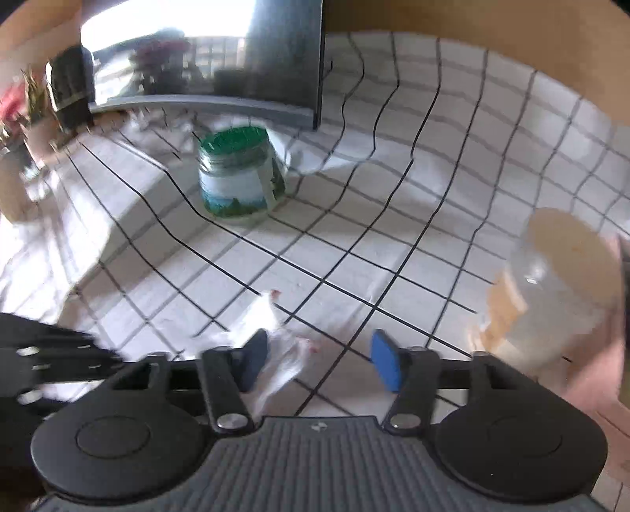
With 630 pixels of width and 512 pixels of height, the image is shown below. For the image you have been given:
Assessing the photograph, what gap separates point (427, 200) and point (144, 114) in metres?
0.506

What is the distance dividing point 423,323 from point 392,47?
0.268 meters

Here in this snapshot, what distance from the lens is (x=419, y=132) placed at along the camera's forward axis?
26.5 cm

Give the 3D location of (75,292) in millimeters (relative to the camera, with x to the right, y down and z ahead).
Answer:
(-250, 30, 221)

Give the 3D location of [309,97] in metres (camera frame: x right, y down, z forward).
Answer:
(-0.008, -0.138, 0.217)

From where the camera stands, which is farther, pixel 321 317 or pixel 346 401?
pixel 321 317

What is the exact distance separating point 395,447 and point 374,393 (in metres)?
0.132

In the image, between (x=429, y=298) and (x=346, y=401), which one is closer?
(x=346, y=401)

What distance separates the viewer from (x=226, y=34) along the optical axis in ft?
0.723

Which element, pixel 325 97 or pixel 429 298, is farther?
pixel 325 97

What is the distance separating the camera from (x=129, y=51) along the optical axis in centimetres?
32.3

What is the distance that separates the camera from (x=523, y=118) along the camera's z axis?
0.209 m

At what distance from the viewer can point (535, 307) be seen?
0.118m

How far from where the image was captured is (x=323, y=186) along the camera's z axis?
29.6 centimetres

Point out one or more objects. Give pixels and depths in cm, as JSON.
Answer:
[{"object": "green-lidded jar", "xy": [240, 177], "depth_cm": 24.1}, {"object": "orange label", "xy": [503, 314], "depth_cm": 14.2}]

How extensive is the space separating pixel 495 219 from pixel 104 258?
399 millimetres

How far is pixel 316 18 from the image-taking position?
167mm

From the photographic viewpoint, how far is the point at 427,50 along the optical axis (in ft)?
0.699
